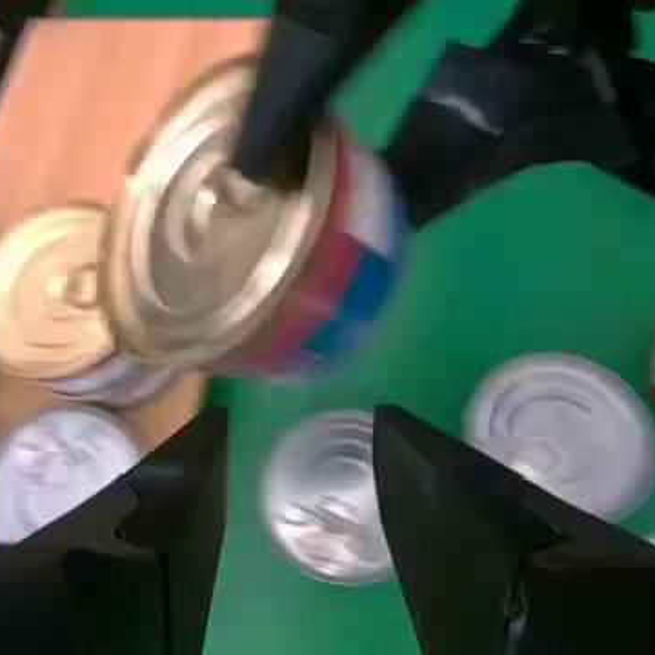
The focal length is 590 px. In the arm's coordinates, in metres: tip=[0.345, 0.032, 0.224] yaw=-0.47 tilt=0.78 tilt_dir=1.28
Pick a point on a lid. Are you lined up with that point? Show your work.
Lid: pixel (208, 202)
Where the gripper would land if lowered straight down: (341, 532)
Error right in the picture ≈ -0.022 m
Error up in the picture ≈ 0.064 m
Picture right, in the arm's axes = (cos(yaw), sin(yaw)) = (cos(-0.47), sin(-0.47)) = (0.892, -0.453)
Picture up, in the arm's axes = (-sin(yaw), cos(yaw)) = (0.453, 0.892)
Move = error right * picture right + error up * picture up = -0.022 * (0.892, -0.453) + 0.064 * (0.453, 0.892) = (0.009, 0.067) m
New position = tip + move = (0.345, 0.032) + (0.009, 0.067) = (0.354, 0.099) m
Distance to move = sqrt(0.009^2 + 0.067^2) = 0.068 m
Lined up (within 0.02 m)? 0.068 >= 0.02, so no
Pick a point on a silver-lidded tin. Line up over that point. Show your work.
Silver-lidded tin: pixel (332, 495)
Where the gripper would land if lowered straight down: (341, 532)
Error right in the picture ≈ -0.004 m
Error up in the picture ≈ 0.018 m
Picture right, in the arm's axes = (cos(yaw), sin(yaw)) = (cos(-0.47), sin(-0.47)) = (0.892, -0.453)
Picture up, in the arm's axes = (-sin(yaw), cos(yaw)) = (0.453, 0.892)
Move = error right * picture right + error up * picture up = -0.004 * (0.892, -0.453) + 0.018 * (0.453, 0.892) = (0.005, 0.018) m
New position = tip + move = (0.345, 0.032) + (0.005, 0.018) = (0.350, 0.050) m
Distance to move = sqrt(0.005^2 + 0.018^2) = 0.019 m
Lined up to begin with (within 0.02 m)? 0.019 < 0.02, so yes
